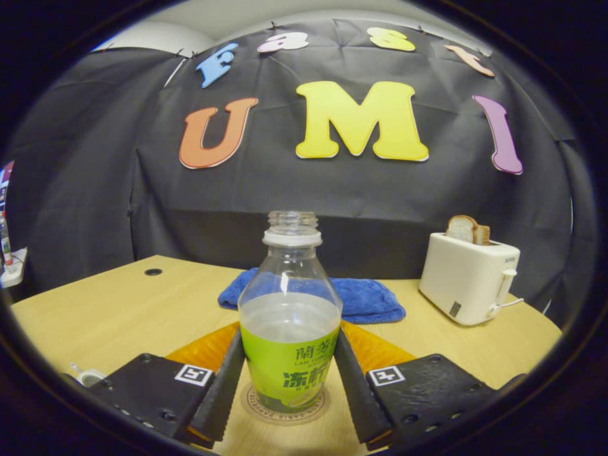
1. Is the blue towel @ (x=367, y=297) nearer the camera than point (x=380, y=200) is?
Yes
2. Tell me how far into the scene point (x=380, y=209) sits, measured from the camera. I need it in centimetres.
About 48.0cm from the camera.
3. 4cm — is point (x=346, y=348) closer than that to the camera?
No
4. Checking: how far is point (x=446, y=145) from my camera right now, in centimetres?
That's 41.2cm.
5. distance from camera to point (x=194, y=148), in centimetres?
Depth: 60.0cm.
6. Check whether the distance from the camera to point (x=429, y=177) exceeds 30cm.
Yes
